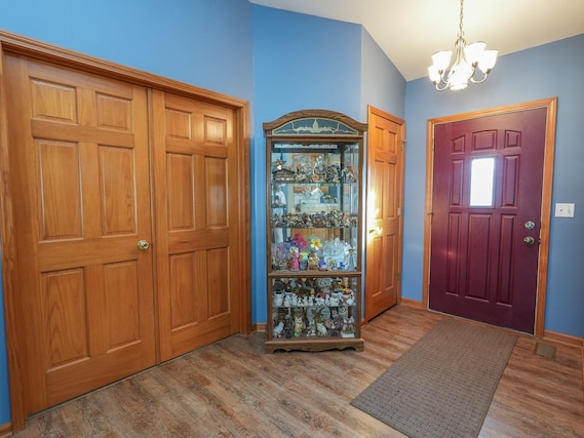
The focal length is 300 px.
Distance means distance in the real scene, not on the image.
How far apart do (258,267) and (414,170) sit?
2.11m

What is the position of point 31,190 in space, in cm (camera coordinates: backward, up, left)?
(-162, 16, 147)

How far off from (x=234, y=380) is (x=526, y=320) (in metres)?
2.72

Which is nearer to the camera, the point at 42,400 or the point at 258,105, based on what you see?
the point at 42,400

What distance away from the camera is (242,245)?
2.63 m

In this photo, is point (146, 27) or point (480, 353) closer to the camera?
point (146, 27)

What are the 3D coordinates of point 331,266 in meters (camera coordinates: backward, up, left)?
(-2.55, -0.40, -0.33)

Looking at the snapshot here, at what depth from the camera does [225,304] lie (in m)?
2.65

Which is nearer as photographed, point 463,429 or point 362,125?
point 463,429

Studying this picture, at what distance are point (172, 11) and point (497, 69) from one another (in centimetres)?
291

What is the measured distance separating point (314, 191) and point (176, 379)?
177 cm

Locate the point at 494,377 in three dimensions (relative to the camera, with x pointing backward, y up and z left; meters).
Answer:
(-2.16, -1.13, -1.43)

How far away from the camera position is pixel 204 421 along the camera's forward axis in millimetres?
1684

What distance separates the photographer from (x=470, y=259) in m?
3.14

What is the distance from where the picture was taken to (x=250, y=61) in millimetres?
2587

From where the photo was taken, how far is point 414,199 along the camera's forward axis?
3477 millimetres

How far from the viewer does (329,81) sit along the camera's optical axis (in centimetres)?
269

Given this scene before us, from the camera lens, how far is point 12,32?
146cm

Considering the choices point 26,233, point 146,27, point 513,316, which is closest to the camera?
point 26,233

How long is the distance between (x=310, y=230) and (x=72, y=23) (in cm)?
209

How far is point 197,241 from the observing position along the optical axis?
239cm

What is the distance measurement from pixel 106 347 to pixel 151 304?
1.23ft

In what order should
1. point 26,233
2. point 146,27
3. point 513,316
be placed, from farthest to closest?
point 513,316 → point 146,27 → point 26,233
